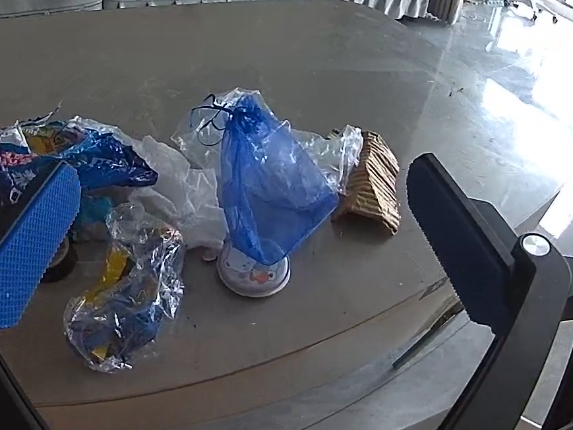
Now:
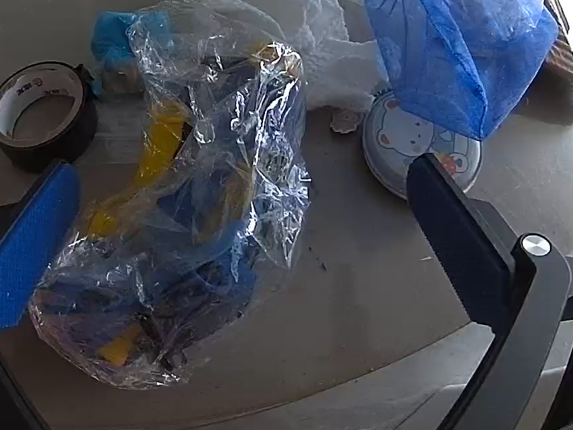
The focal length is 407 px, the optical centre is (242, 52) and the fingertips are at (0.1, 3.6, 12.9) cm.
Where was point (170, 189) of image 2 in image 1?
[121, 287]
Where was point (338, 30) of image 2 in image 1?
[211, 199]
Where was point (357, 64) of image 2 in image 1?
[215, 224]
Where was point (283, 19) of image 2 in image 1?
[175, 199]
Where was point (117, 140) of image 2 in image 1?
[88, 264]
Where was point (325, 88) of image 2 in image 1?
[196, 238]
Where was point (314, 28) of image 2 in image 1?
[194, 201]
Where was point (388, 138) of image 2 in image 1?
[230, 263]
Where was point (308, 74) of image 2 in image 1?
[188, 232]
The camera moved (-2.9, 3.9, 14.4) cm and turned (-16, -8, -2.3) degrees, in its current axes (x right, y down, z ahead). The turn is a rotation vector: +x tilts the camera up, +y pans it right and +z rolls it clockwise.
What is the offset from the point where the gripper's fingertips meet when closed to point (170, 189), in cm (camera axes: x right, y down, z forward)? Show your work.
Match in image 1: (121, 287)
Lens distortion: too large to triangulate
Estimated depth ≈ 10.0 cm
Right of the camera ≈ -1.9 cm
Down from the camera ≈ 3.6 cm
Offset = (right, down, depth) - fingertips = (-1.9, 3.6, 10.0) - (0.1, 3.6, 12.9) = (-2.0, 0.0, -2.9) cm
Between the fingers? maybe
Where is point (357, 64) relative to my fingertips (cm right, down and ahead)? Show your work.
Match in image 1: (215, 224)
Lens distortion: small
With the camera's turn undone = (215, 224) rotated by (16, 8, 2.3) degrees = (268, 101)
Parallax in x = 268 - 357 = -89 px
Pixels from centre = 268 - 242 = 26 px
Depth = (focal length × move right - pixels from centre × move ahead) / parallax = (407 × (-2.9) - 26 × 14.4) / (-89) = (-1180.3 - 374.4) / (-89) = -1554.7 / (-89) = 17.5 cm
Right of the camera = (x - centre x) × depth / focal length = (357 - 242) × 17.5 / 407 = 4.9 cm
Down from the camera = (y - centre y) × depth / focal length = (64 - 52) × 17.5 / 407 = 0.5 cm
Offset = (right, down, depth) - fingertips = (4.9, 0.5, 17.5) - (0.1, 3.6, 12.9) = (4.8, -3.1, 4.6) cm
Between the fingers? no
